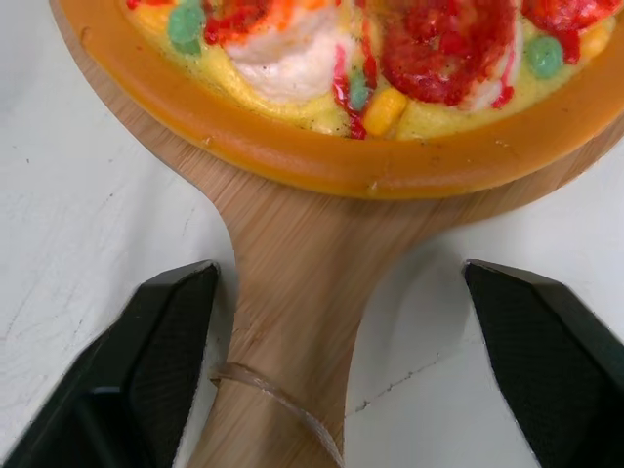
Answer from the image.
- need distance the round wooden peel at (294, 294) to the point at (434, 32)
(Unit: meters)
- 0.072 m
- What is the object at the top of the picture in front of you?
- A pizza, possibly a toy
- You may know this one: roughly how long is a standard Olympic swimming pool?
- 50 metres
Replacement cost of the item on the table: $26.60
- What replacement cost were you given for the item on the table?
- The replacement cost is $26.60.
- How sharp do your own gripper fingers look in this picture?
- Blurry and out of focus
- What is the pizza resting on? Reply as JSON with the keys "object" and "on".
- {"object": "pizza", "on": "wooden board"}
